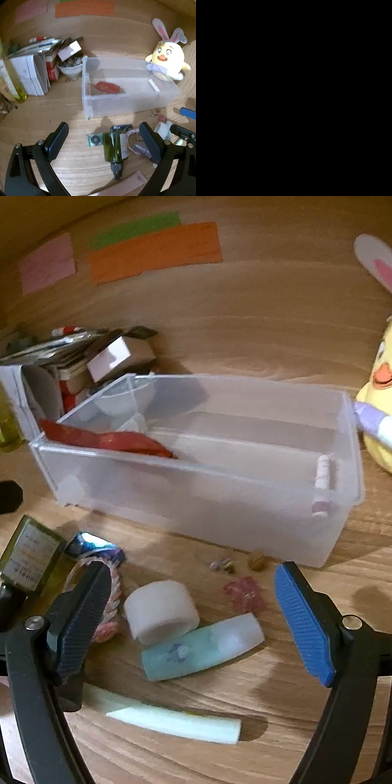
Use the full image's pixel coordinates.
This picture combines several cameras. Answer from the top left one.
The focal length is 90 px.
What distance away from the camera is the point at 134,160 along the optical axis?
0.482ft

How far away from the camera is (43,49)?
0.179 metres

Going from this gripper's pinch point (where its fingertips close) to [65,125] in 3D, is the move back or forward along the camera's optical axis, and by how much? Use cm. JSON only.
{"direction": "back", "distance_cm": 2.9}

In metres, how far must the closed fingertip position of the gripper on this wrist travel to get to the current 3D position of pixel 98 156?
0.085

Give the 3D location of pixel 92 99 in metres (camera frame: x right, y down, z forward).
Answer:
(-0.009, 0.003, 0.156)

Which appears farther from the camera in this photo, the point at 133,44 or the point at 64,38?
the point at 133,44

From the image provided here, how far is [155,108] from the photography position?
229 millimetres

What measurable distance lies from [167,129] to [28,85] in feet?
1.258

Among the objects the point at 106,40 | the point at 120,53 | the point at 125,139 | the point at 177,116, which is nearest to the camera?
the point at 125,139

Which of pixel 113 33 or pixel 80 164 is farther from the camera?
pixel 113 33

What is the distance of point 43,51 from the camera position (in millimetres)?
180

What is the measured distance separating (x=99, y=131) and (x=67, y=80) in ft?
0.668

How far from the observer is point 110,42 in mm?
316

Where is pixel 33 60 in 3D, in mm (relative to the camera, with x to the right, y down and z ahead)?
(-154, -86, 167)

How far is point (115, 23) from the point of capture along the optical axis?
0.257 m

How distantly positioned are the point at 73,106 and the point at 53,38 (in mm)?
267

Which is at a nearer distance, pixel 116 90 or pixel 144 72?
pixel 116 90

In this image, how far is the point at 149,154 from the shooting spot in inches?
5.10

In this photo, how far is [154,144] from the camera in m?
0.066

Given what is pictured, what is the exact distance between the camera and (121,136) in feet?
0.442

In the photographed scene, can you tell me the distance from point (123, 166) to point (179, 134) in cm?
11.4

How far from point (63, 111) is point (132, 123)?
17.2cm

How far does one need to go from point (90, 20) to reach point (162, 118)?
1.291 feet

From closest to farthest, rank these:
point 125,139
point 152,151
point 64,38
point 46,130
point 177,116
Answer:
point 152,151 < point 125,139 < point 46,130 < point 177,116 < point 64,38

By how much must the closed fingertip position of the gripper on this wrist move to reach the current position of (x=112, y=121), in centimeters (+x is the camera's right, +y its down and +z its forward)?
(2.6, 2.0, 8.1)

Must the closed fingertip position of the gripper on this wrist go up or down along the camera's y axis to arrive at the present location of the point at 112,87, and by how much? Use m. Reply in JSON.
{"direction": "up", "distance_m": 0.060}

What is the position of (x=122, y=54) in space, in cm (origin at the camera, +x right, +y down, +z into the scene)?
(10.3, -19.1, 36.1)
